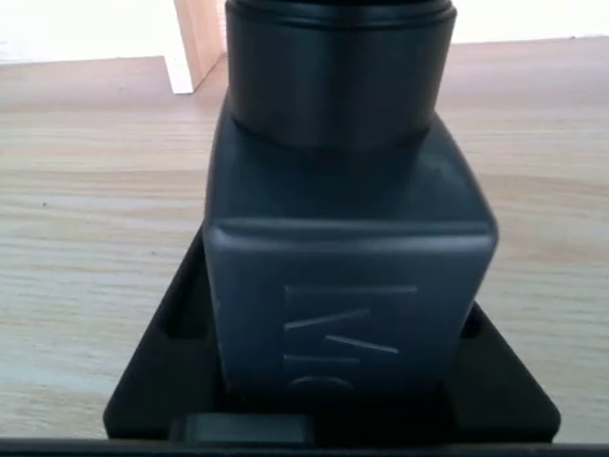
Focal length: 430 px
<question>Okay, how far behind pixel (x=394, y=330) does pixel (x=595, y=125) sit (metres)?</question>
<answer>0.210 meters</answer>
